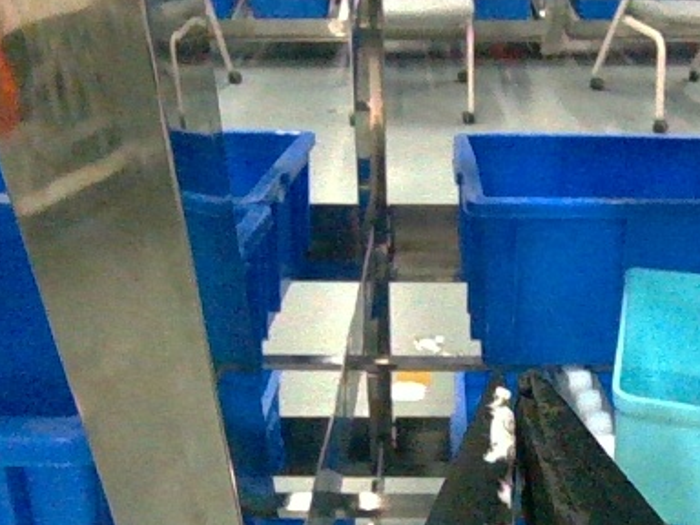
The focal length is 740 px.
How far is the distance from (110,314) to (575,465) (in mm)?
127

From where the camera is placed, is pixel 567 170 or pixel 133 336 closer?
pixel 133 336

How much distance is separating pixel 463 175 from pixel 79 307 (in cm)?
59.7

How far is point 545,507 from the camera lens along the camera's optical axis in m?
0.079

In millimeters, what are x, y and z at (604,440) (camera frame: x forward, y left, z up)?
(580, -204, -143)

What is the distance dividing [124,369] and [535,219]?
1.714ft

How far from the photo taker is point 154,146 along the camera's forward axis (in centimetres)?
15.6

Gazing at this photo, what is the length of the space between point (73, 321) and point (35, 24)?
6.7 centimetres

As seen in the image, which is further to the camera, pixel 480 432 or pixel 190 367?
pixel 190 367

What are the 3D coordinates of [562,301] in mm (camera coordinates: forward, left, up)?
(689, -202, -37)

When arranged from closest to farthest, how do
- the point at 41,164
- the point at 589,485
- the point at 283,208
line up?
the point at 589,485, the point at 41,164, the point at 283,208

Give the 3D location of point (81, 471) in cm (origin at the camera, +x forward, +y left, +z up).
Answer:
(33.5, 11.2, -8.8)

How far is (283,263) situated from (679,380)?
0.450 meters

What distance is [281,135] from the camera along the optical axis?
953mm

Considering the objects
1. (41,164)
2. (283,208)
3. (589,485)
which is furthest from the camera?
(283,208)

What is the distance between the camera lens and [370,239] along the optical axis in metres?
0.936

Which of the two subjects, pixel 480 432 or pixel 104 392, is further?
pixel 104 392

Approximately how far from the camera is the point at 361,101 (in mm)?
933

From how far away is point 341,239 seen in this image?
3.383 ft

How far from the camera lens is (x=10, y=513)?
1.128ft

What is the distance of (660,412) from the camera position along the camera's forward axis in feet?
1.472

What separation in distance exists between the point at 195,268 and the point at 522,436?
10.5cm

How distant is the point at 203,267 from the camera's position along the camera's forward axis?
0.582ft
